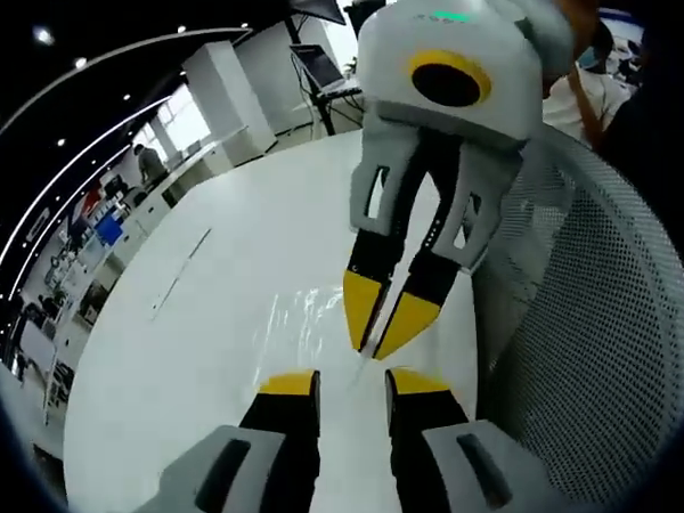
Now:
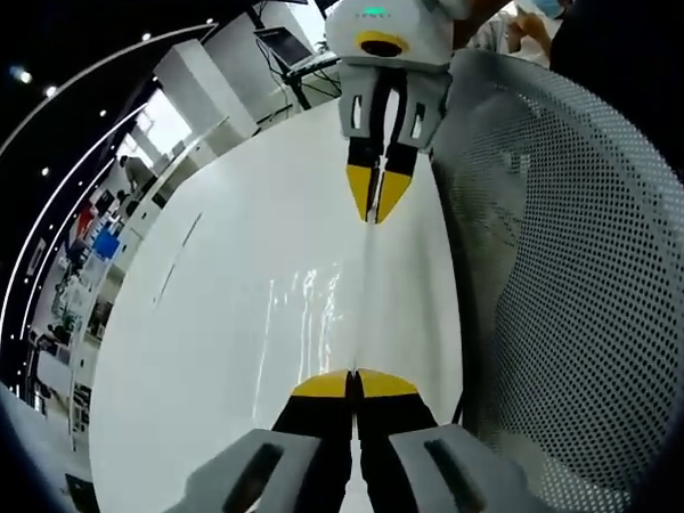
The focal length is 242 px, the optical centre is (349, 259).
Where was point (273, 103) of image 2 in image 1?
[294, 117]
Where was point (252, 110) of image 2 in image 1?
[273, 122]
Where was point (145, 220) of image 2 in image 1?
[151, 215]
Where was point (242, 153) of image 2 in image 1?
[258, 170]
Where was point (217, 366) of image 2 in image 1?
[217, 399]
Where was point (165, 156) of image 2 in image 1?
[180, 153]
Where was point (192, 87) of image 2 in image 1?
[217, 88]
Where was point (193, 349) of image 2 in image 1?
[191, 374]
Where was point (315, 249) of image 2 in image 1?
[333, 297]
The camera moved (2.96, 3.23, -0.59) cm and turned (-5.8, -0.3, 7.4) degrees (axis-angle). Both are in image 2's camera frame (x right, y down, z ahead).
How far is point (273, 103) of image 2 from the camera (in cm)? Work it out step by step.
Match in image 1: (294, 117)
Lens distortion: too large to triangulate
Depth by eye ≈ 399.9 cm
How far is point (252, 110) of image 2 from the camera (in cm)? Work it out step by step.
Match in image 1: (273, 122)
Lens distortion: too large to triangulate
Depth by eye ≈ 409.2 cm
